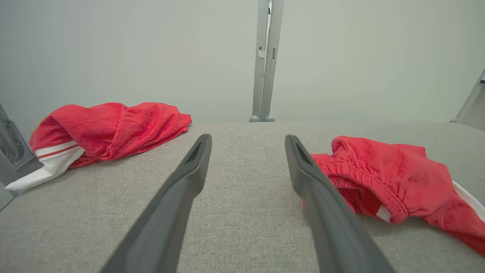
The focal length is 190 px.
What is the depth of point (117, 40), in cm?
59.6
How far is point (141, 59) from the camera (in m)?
0.631
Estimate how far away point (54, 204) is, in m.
0.235
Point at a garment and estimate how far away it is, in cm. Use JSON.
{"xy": [83, 135], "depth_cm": 26.0}
